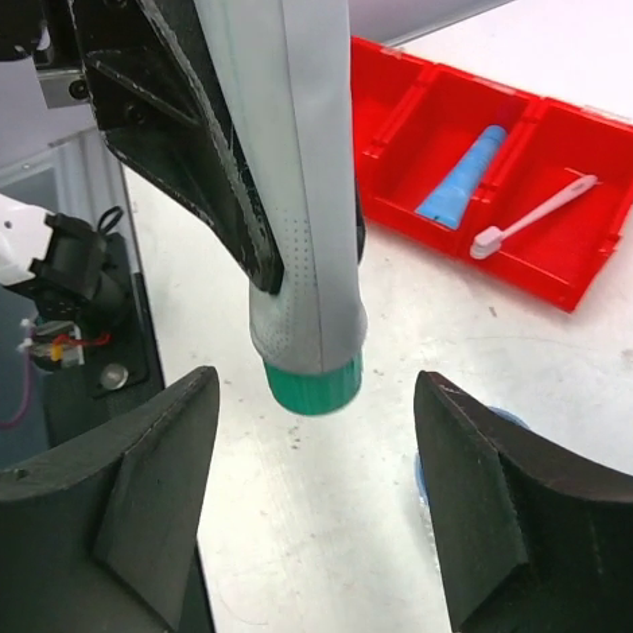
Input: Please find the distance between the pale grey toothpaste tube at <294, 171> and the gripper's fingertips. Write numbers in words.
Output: Seven centimetres.
